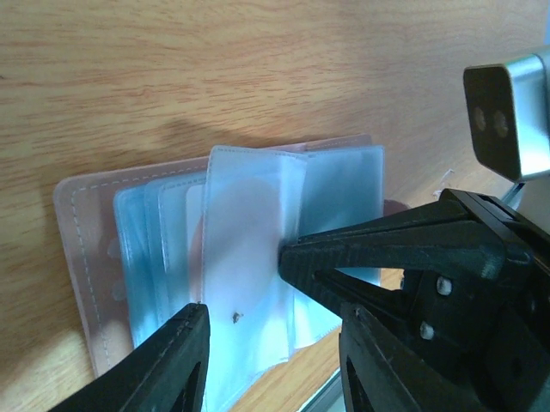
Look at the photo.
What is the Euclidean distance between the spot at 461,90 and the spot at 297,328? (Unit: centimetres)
Roughly 25.4 cm.
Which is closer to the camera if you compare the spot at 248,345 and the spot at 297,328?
Should be the spot at 248,345.
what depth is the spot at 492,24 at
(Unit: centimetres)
The spot at 492,24 sits about 31.8 cm away.
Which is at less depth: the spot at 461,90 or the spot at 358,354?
Going with the spot at 358,354.
